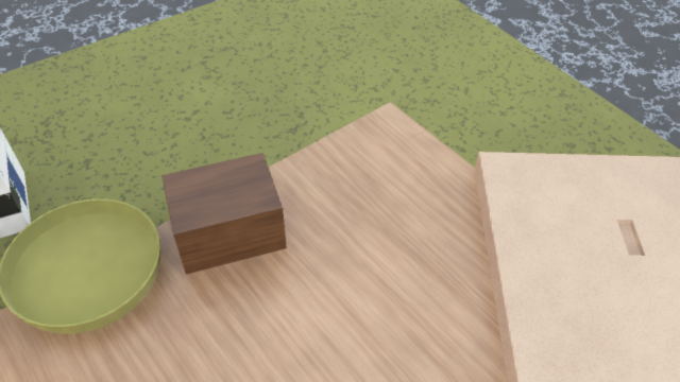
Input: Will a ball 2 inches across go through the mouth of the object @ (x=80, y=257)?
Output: Yes.
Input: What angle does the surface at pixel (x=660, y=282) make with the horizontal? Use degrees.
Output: ~0°.
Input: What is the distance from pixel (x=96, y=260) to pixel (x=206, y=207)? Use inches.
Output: ~3 inches.
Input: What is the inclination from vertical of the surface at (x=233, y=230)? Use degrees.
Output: ~0°.
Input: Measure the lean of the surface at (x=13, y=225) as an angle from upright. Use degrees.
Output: ~0°.
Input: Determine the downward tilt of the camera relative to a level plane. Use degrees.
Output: ~48°.
